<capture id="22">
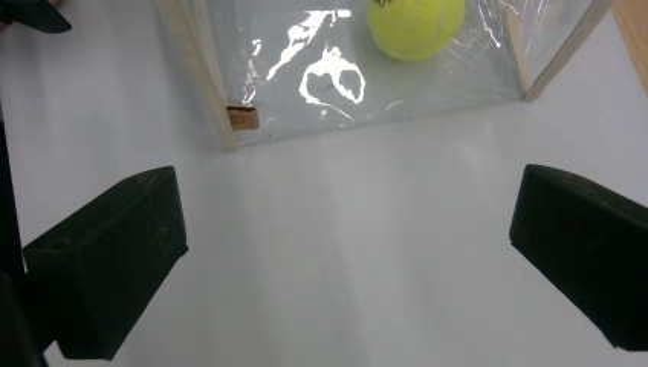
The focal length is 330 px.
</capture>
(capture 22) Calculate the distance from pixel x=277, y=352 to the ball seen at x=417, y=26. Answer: approx. 0.244 metres
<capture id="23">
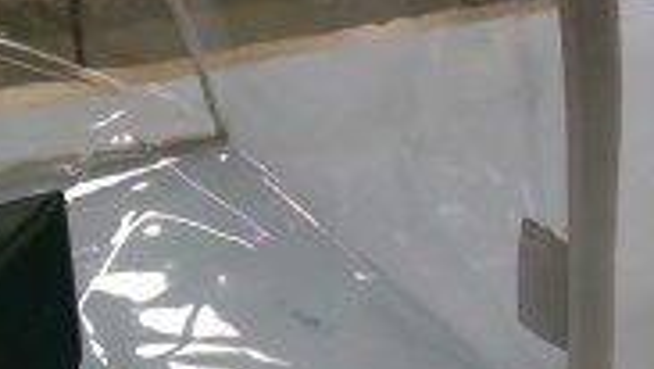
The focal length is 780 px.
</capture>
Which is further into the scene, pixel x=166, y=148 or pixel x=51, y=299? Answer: pixel x=166, y=148
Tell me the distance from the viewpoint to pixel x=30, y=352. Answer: approx. 0.088 metres
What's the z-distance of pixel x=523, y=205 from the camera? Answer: approx. 0.201 metres
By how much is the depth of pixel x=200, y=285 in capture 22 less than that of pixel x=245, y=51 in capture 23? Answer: 0.119 metres
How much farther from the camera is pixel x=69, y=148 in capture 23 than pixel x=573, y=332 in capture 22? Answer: 0.138 metres
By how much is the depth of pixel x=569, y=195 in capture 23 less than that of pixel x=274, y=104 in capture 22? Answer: 0.084 metres
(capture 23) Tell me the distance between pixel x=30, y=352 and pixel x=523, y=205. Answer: approx. 0.142 metres
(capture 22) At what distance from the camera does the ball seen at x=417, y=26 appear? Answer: approx. 0.226 metres
